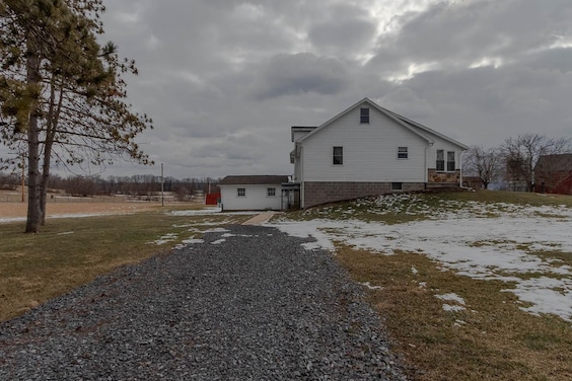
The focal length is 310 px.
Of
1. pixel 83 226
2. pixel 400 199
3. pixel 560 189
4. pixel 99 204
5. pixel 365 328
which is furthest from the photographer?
pixel 99 204

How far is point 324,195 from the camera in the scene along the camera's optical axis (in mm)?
22515

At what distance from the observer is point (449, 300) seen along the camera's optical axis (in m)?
4.70

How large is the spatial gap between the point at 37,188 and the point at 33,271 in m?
8.38

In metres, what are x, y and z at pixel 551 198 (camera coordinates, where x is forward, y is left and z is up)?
(20.09, -17.85, -0.51)

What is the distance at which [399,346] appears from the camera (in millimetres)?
3320

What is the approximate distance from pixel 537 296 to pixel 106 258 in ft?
30.5

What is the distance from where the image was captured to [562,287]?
5058 mm

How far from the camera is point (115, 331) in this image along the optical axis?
12.7 feet

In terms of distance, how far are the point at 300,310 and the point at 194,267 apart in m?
3.53

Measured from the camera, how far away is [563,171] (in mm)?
33424

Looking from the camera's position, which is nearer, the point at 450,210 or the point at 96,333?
the point at 96,333

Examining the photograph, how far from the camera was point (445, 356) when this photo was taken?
3.06 m

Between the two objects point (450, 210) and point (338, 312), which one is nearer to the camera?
point (338, 312)

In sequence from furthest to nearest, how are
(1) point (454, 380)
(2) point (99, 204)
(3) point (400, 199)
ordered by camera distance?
(2) point (99, 204), (3) point (400, 199), (1) point (454, 380)

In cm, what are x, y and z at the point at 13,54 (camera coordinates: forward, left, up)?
(627, 520, 261)

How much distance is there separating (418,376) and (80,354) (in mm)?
3387

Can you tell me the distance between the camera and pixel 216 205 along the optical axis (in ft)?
157

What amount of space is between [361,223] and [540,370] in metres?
12.4

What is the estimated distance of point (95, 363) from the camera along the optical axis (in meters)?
3.11

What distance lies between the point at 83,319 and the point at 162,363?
77.4 inches

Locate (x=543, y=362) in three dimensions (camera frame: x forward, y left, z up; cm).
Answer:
(290, -252, -169)

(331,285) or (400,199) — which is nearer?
(331,285)
